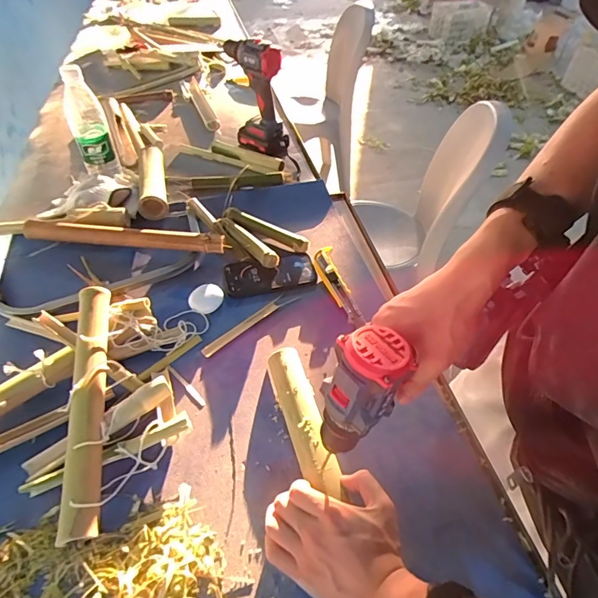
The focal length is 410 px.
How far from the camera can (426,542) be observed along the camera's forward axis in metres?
0.43

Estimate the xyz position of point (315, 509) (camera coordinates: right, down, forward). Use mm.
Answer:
(16, 201, 391)

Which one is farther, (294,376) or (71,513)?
(294,376)

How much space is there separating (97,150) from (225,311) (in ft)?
1.54

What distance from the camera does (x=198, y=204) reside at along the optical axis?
0.78m

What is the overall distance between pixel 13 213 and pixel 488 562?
94.4 centimetres

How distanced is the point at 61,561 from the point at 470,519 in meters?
0.43

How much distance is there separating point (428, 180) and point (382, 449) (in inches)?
44.08

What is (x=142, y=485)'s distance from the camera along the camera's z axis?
0.47 meters

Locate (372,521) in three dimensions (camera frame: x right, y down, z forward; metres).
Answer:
(0.071, 0.214, 0.395)

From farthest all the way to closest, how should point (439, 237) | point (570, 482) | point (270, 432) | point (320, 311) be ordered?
point (439, 237), point (320, 311), point (270, 432), point (570, 482)

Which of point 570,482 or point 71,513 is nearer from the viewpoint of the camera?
point 570,482

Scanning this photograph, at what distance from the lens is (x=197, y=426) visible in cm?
51.7

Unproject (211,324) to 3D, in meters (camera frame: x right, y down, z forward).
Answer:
(-0.134, 0.039, 0.628)

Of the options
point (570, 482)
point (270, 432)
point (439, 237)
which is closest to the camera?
point (570, 482)

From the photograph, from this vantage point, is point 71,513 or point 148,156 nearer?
point 71,513

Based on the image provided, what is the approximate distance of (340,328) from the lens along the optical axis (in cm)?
62.1

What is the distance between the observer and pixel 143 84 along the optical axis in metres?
1.34

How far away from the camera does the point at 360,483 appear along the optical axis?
0.43 meters

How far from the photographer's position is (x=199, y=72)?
1.41 metres

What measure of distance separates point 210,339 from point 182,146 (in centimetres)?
64.1

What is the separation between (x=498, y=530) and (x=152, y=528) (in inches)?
14.36

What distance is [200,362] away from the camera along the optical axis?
57.7 cm
